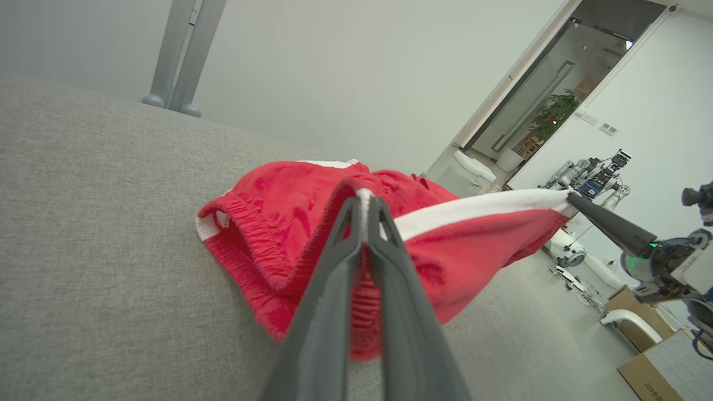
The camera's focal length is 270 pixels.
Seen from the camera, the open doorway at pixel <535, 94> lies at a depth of 3.870 m.
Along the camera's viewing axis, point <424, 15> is 0.722 m out.
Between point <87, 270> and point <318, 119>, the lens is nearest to point <87, 270>.
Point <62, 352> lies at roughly 0.112 m from the camera.
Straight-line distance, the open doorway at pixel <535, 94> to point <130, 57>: 4.684 m.
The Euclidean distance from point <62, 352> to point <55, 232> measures 0.071 m.
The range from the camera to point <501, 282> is 0.448 m.
